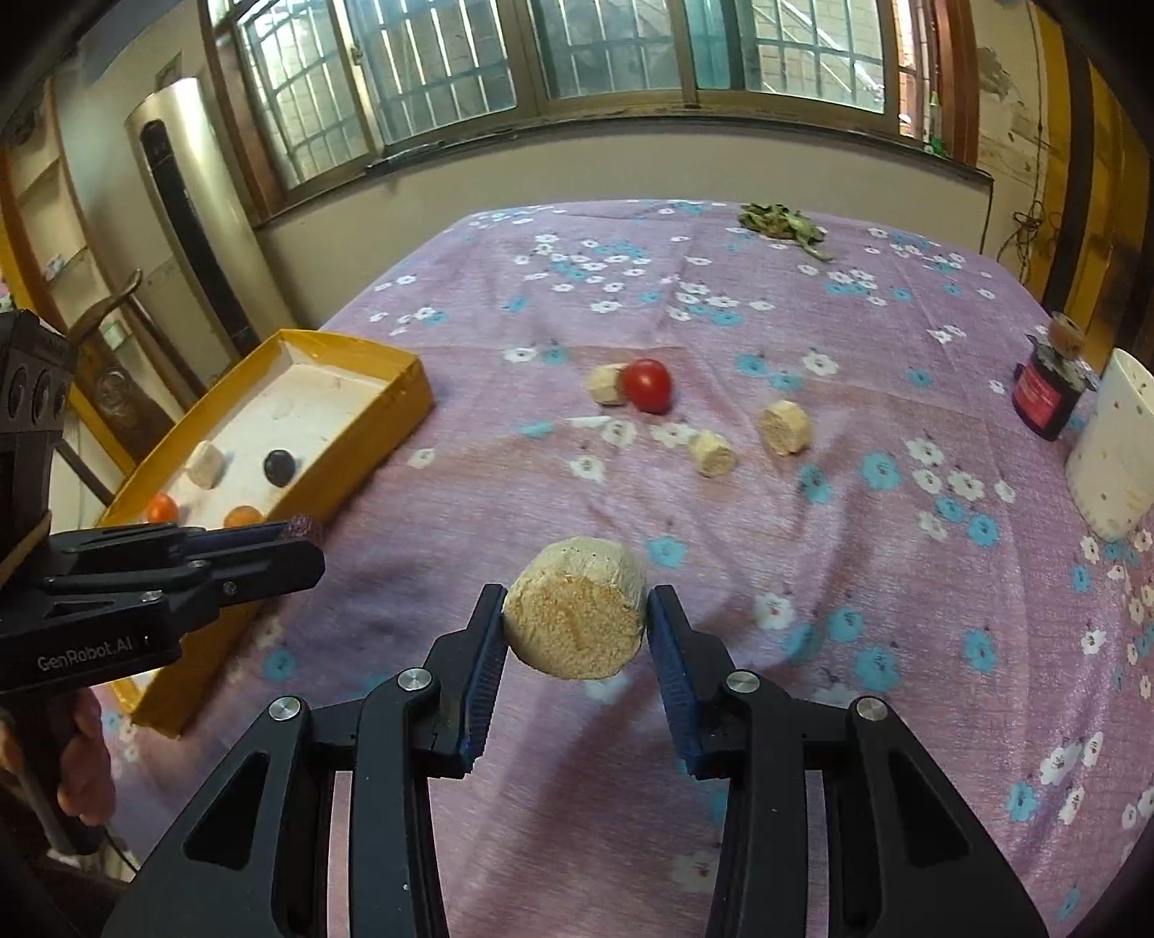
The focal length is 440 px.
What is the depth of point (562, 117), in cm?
96.1
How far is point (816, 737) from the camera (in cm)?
6.1
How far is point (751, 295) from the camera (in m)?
0.338
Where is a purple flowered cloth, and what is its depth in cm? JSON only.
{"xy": [919, 561], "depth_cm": 16.5}
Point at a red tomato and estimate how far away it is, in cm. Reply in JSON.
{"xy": [647, 382], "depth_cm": 24.3}
